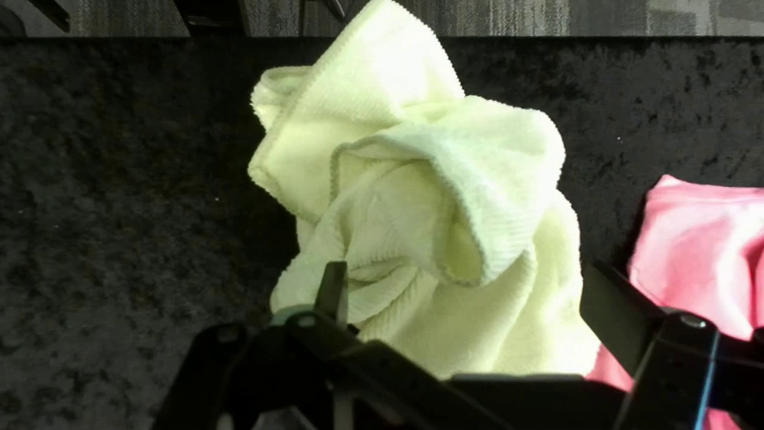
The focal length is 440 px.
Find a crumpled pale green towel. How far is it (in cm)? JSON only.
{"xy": [418, 180], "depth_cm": 17.3}
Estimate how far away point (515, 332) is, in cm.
17.9
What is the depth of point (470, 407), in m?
0.08
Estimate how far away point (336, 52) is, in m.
0.20
